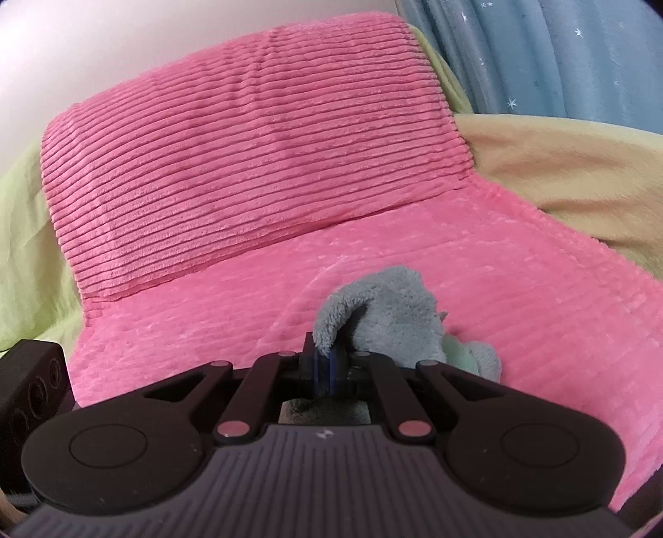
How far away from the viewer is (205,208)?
0.500 m

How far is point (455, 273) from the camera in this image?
1.059 feet

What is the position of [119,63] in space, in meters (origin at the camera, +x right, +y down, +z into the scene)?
(-0.535, -0.527, 0.526)

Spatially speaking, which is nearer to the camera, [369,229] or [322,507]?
[322,507]

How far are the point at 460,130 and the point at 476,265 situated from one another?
1.182 feet

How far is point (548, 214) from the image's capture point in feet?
1.345

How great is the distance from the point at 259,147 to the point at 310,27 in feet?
0.974

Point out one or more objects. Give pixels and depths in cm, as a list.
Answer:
- cloth (390, 319): 12.1 cm
- pink ribbed cushion (249, 166): 49.5 cm

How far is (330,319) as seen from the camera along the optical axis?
0.386 ft

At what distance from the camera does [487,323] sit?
24.2 centimetres

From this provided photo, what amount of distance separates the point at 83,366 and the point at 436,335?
18.23 inches

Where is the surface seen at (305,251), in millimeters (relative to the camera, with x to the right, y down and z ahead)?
(-33, -25, 475)

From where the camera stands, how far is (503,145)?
0.485m

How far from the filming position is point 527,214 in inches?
15.81

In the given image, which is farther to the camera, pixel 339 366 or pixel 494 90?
pixel 494 90

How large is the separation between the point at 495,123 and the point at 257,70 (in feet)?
1.507

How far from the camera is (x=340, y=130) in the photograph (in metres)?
0.505

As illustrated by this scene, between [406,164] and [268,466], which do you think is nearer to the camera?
[268,466]
